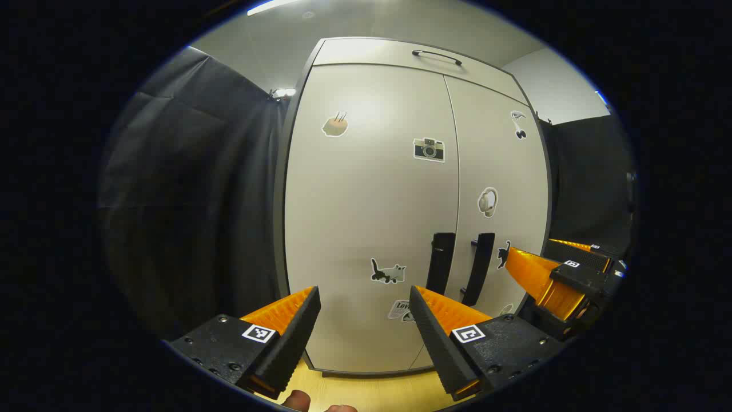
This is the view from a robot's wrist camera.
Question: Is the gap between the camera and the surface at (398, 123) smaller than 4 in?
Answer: Nope.

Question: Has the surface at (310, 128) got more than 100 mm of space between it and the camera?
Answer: Yep.

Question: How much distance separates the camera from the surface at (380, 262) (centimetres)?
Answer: Approx. 24.5 cm.

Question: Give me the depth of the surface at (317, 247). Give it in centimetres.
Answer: Approx. 24.0 cm.

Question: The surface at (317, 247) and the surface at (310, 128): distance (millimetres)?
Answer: Approx. 195 mm.

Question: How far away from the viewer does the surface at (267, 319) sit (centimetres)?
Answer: Approx. 8.3 cm.

